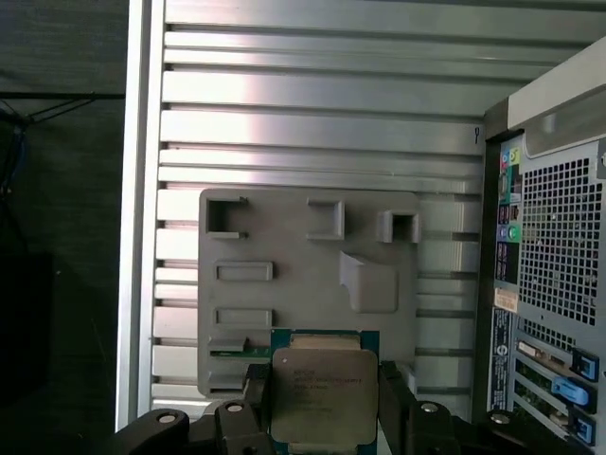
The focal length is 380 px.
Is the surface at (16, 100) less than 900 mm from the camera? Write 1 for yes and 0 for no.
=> 0
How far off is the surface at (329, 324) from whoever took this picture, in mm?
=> roughly 376 mm
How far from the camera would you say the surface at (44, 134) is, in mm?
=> roughly 1230 mm
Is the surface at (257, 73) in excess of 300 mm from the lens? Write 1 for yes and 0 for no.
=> 1
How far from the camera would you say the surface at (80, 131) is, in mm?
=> roughly 1229 mm
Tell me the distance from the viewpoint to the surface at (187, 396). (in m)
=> roughly 0.38 m
